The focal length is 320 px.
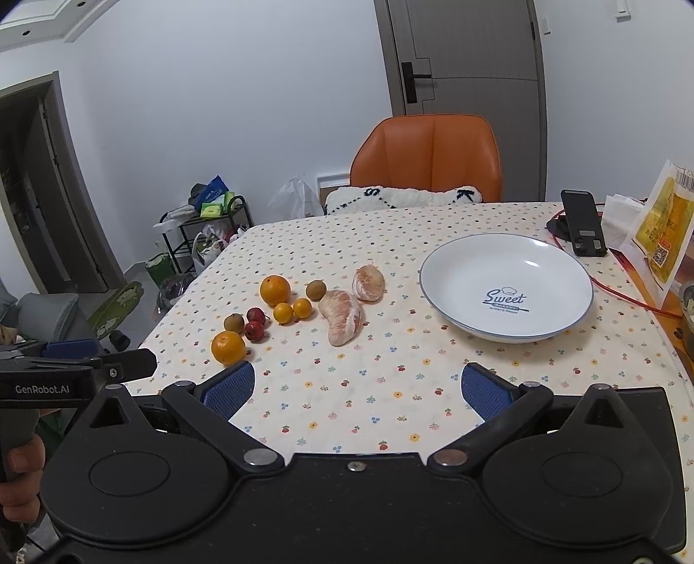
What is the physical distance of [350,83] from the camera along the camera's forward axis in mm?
1510

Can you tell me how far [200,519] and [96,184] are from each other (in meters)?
2.955

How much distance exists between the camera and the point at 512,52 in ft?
4.095

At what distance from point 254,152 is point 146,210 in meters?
1.093

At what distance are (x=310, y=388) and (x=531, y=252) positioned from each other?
0.323 m

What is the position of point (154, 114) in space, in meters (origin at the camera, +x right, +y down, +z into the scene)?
(-1.386, -1.179, 1.659)

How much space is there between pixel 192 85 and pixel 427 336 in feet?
6.907

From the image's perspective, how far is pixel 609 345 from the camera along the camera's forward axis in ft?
0.862

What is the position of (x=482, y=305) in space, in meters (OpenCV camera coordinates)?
(0.144, 0.021, 0.354)

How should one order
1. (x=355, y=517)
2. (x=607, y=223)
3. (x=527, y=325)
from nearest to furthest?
1. (x=355, y=517)
2. (x=527, y=325)
3. (x=607, y=223)

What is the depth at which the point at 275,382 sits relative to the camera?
0.314 m

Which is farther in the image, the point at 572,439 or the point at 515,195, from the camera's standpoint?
the point at 515,195

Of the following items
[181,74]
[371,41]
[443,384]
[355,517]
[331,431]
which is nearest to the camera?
[355,517]

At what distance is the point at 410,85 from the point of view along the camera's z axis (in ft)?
4.819

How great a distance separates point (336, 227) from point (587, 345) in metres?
0.479

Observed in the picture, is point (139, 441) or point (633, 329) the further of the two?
point (633, 329)

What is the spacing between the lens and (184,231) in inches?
83.51

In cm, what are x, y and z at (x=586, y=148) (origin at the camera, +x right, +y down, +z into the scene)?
(101.5, -61.3, 107.4)

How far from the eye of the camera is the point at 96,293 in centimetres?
232.0

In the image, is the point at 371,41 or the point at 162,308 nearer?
the point at 371,41

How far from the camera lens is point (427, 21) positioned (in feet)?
4.059

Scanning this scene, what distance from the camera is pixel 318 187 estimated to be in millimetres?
1845

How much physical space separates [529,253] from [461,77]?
150.8 centimetres
